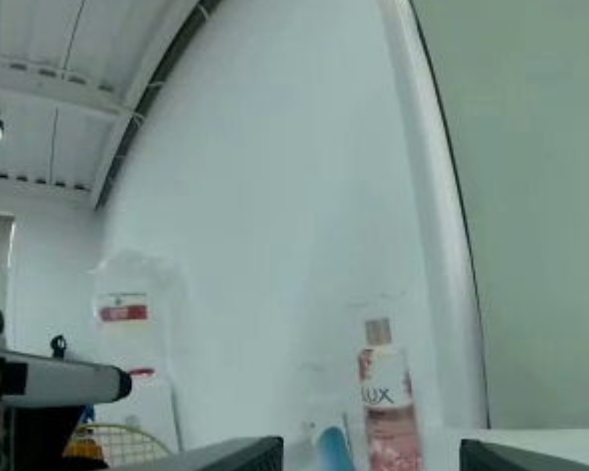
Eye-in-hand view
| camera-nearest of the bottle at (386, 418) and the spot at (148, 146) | the bottle at (386, 418) |
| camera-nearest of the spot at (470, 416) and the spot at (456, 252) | the spot at (470, 416) |
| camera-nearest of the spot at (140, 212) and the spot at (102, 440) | the spot at (102, 440) |
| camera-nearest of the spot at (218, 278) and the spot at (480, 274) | the spot at (480, 274) |
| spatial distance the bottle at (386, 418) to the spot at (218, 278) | 0.643 metres |
